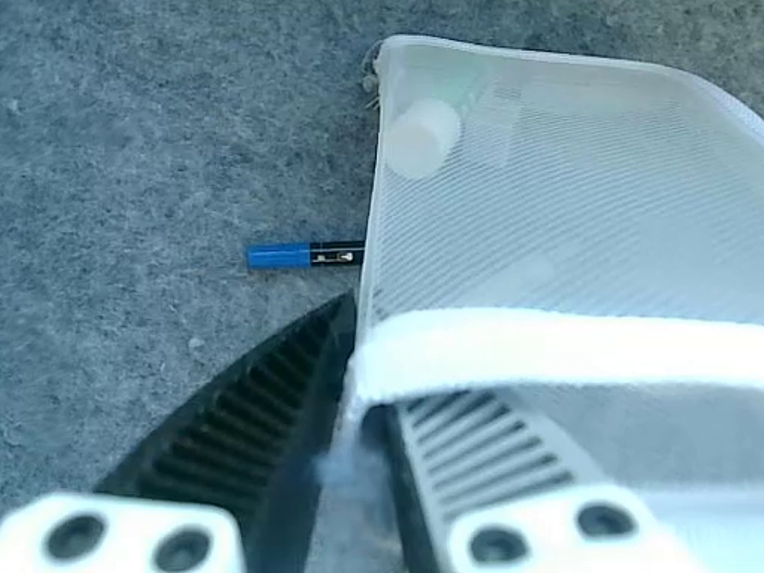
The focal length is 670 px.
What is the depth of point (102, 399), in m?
0.265
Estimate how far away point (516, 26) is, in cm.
28.1
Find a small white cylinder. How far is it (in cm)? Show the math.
Pixel: (422, 139)
Endpoints: (397, 174), (443, 103)
Span in the image = √((443 − 397)² + (174 − 103)²) = 85 px
Physical span ≈ 3.4 cm
Depth = focal length × physical span ÷ span in the image = 670 × 3.4 ÷ 85 = 26.8 cm
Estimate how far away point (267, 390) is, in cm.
10.9
